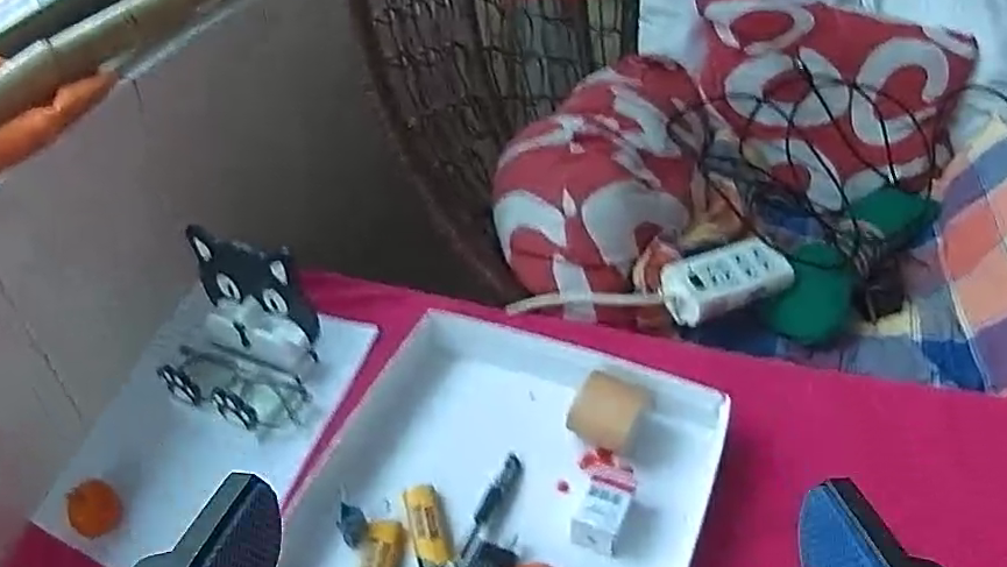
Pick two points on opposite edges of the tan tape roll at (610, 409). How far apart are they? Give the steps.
Real span ≈ 5.5 cm
Opposite edges: (588, 447), (622, 380)
Span in the image = sqrt((622 - 588)^2 + (447 - 380)^2) = 75 px
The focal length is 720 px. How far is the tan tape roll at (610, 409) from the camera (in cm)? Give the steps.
Depth = focal length * real span / span in the image = 720 * 5.5 / 75 = 52.8 cm
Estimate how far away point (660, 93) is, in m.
0.808
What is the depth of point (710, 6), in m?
0.848
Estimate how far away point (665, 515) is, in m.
0.488
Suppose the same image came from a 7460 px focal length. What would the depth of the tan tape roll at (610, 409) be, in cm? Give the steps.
Depth = focal length * real span / span in the image = 7460 * 5.5 / 75 = 547.1 cm
